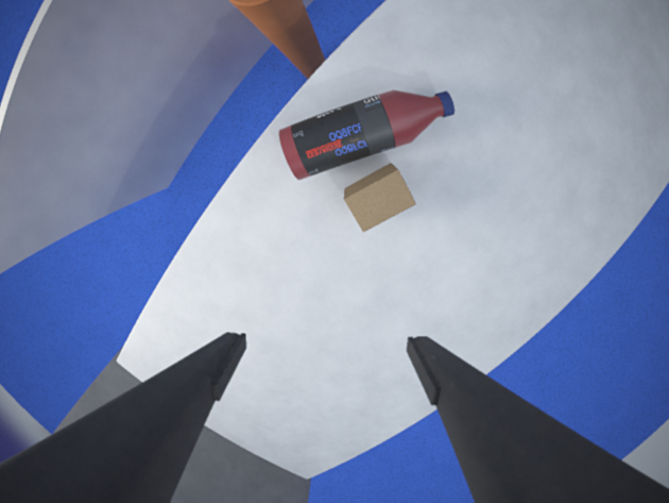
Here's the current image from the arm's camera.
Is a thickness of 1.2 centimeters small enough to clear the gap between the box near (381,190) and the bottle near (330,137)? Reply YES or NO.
YES
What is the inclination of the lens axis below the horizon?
approximately 68 deg
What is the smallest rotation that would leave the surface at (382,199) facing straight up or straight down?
approximately 0 deg
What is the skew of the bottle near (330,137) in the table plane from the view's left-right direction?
approximately 20 deg
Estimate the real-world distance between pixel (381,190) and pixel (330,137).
approximately 7.9 centimeters
